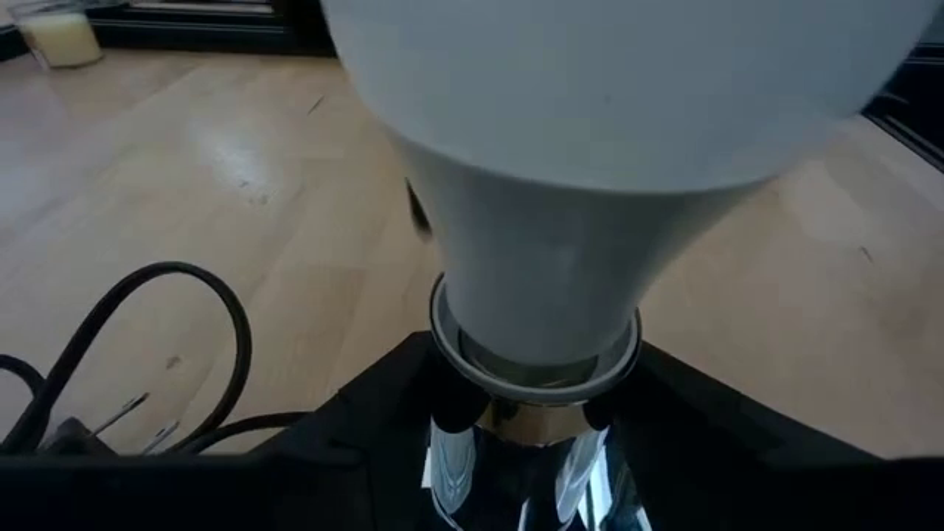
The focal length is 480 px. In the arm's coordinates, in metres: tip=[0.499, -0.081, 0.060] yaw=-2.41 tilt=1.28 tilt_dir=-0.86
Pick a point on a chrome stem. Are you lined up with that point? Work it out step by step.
Chrome stem: pixel (509, 459)
Going straight down, the gripper lands at: (500, 475)
Offset right in the image ≈ -0.002 m
Offset up in the image ≈ -0.022 m (measured in the arm's xy plane; from this camera angle, the point appears above the landing spot)
Image right, in the arm's axes = (cos(yaw), sin(yaw)) = (cos(-2.41), sin(-2.41)) = (-0.744, -0.668)
Image up, in the arm's axes = (-sin(yaw), cos(yaw)) = (0.668, -0.744)
Move = offset right × image right + offset up × image up = -0.002 × (-0.744, -0.668) + (-0.022) × (0.668, -0.744) = (-0.013, 0.018) m
Goal = tip + move = (0.499, -0.081) + (-0.013, 0.018) = (0.486, -0.063) m
Length of the move = √((-0.013)² + 0.018²) = 0.022 m
Lined up (within 0.02 m)? 0.022 ≥ 0.02, so no
